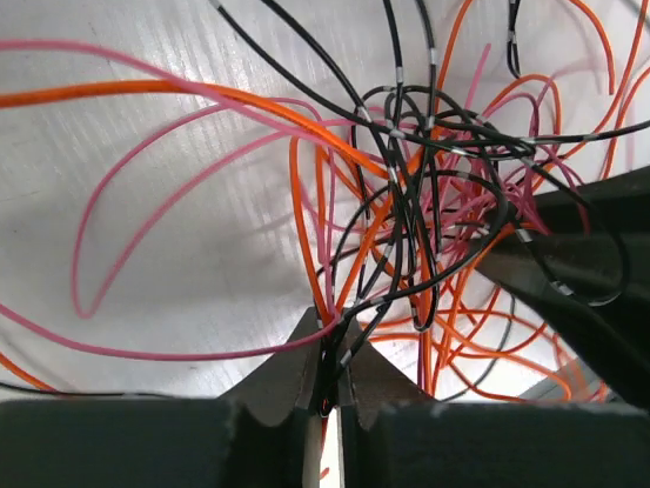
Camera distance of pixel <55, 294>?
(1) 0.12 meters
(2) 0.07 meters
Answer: 1
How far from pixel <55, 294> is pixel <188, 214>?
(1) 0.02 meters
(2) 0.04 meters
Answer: 2
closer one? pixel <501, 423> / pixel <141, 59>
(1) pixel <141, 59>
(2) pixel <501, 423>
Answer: 2
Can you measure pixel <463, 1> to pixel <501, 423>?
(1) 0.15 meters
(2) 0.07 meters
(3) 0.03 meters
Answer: 1
